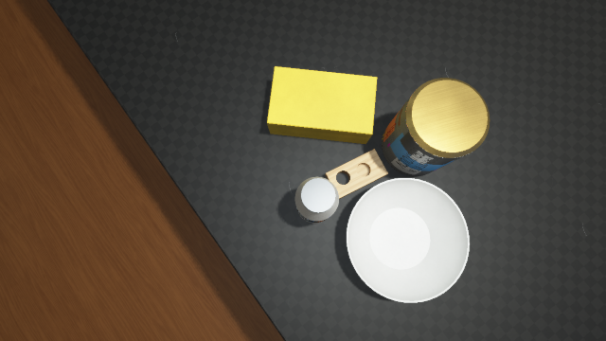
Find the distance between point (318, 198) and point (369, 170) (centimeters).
approx. 11.6cm

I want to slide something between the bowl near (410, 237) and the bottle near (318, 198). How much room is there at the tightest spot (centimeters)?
approx. 1.7cm

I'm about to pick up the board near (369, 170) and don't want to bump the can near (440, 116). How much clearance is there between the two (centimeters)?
approx. 0.8cm

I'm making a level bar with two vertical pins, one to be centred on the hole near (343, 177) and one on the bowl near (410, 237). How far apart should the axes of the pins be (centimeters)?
approx. 9.0cm

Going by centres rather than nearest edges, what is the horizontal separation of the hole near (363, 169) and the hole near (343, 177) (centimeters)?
approx. 2.4cm

